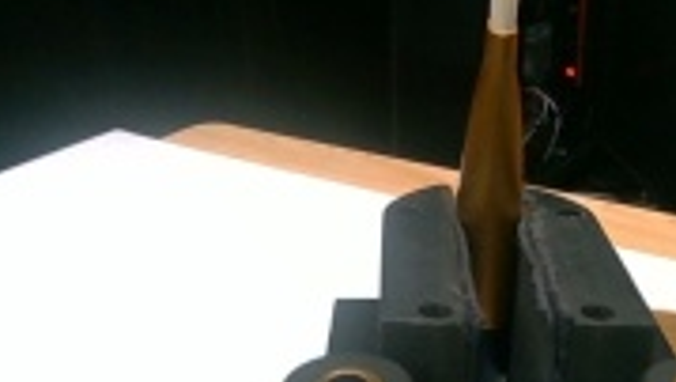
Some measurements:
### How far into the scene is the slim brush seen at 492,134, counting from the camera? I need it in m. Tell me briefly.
About 0.09 meters from the camera.

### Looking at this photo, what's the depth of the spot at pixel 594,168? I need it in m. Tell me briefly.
That's 2.05 meters.

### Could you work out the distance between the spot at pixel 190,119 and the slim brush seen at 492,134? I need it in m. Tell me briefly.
~1.58 meters

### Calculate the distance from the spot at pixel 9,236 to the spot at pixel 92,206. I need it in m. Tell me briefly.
Roughly 0.06 meters.

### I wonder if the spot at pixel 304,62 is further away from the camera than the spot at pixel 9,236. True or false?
true

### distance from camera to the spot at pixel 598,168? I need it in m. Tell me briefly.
2.04 meters.

